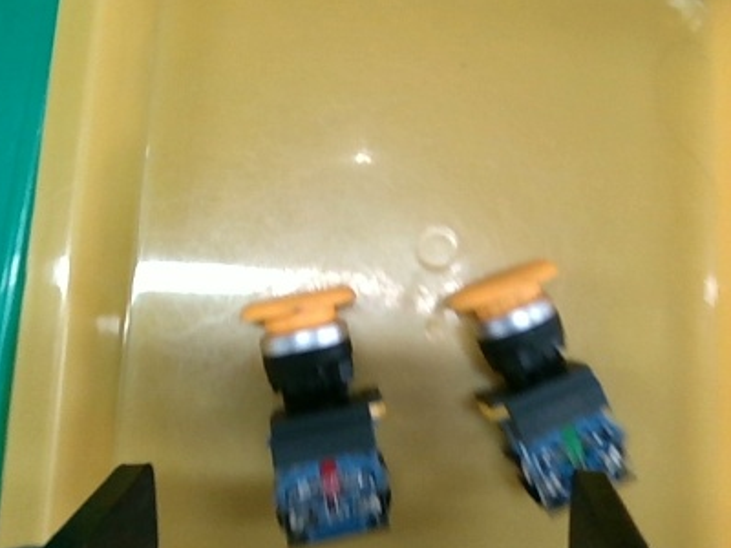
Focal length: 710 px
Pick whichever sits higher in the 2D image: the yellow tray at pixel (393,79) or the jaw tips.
The yellow tray at pixel (393,79) is higher in the 2D image.
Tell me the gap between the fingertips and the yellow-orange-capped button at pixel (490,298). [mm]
Roughly 91 mm.
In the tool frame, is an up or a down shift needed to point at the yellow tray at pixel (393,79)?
The gripper should go up.
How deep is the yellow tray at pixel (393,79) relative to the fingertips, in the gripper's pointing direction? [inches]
4.8 in from the fingertips.
